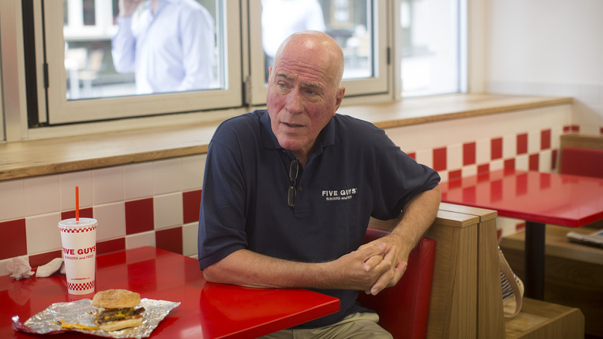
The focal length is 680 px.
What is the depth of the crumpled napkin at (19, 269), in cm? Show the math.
Edges: (14, 257), (24, 278)
True span ≈ 6.1 cm
Span in pixels = √((24 - 14)² + (278 - 257)²) = 23 px
Depth = focal length × true span / span in pixels = 680 × 6.1 / 23 = 180.3 cm
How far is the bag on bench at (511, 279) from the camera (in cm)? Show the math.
Edges: (498, 246), (505, 317)
True span ≈ 23.8 cm
Span in pixels = √((505 - 498)² + (317 - 246)²) = 71 px
Depth = focal length × true span / span in pixels = 680 × 23.8 / 71 = 227.9 cm
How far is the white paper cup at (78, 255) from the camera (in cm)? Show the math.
Edges: (79, 217), (79, 294)
True span ≈ 18.6 cm
Span in pixels = 294 - 217 = 77 px
Depth = focal length × true span / span in pixels = 680 × 18.6 / 77 = 164.3 cm
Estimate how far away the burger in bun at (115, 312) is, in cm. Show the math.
Edges: (96, 310), (144, 310)
True span ≈ 9.9 cm
Span in pixels = 144 - 96 = 48 px
Depth = focal length × true span / span in pixels = 680 × 9.9 / 48 = 140.2 cm
